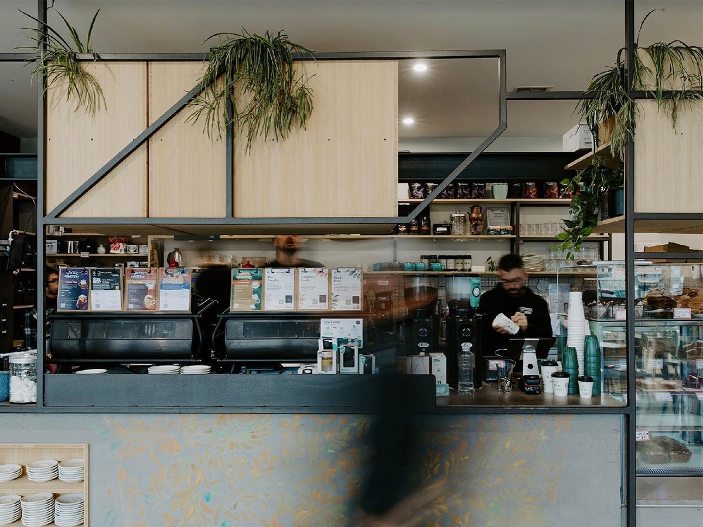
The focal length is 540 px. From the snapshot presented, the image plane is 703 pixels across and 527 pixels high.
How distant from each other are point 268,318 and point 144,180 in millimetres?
964

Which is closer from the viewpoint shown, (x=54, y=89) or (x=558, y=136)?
(x=54, y=89)

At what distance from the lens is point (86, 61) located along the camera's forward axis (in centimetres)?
266

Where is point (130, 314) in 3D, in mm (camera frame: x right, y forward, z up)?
(-1227, 2973, -285)

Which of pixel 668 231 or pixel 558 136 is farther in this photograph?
pixel 558 136

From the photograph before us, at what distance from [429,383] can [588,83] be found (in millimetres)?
3165

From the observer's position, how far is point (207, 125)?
8.54 feet

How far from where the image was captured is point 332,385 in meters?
2.57

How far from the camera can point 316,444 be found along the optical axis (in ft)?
8.39

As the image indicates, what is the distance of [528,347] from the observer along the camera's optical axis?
3018 millimetres

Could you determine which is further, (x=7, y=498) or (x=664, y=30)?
(x=664, y=30)

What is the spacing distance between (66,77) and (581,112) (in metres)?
2.63

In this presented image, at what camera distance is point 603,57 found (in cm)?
383

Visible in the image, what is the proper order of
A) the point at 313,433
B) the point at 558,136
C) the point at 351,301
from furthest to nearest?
the point at 558,136 > the point at 351,301 > the point at 313,433

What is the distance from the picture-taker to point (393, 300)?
20.0 feet

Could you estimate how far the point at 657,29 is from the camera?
3.33 m

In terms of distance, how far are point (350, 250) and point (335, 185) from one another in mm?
3641

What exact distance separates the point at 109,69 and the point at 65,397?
162cm

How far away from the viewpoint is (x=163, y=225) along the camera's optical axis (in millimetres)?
2686

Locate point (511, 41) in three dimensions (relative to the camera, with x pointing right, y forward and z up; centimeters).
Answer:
(105, 353, 146)

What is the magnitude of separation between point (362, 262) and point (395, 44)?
3.07 meters

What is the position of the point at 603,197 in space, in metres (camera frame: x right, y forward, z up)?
(1.39, 2.95, 0.37)

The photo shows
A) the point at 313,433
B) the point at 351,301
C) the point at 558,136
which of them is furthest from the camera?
the point at 558,136
